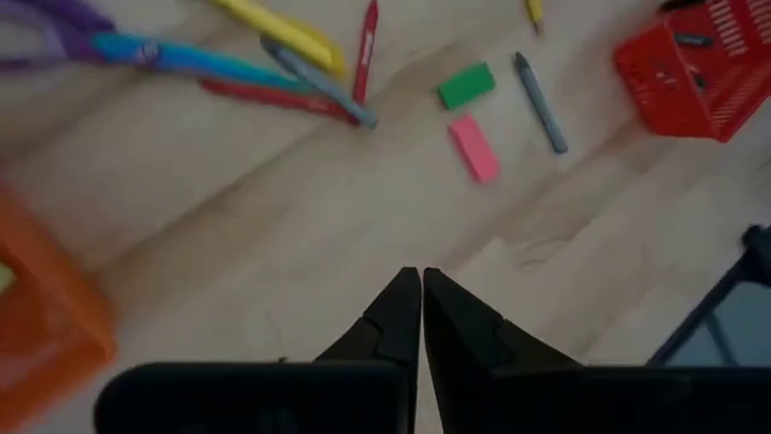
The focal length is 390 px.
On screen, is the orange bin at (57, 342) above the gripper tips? Nope.
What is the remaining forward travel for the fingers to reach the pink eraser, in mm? It's 197 millimeters.
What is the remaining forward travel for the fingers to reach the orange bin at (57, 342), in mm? It's 76 millimeters.
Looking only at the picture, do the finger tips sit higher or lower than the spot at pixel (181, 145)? The finger tips are lower in the picture.
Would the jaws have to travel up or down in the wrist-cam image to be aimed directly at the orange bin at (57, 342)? Down, toward the orange bin at (57, 342).
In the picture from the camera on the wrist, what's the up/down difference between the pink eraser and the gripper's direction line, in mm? The pink eraser is 10 millimeters up.
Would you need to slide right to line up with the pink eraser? yep
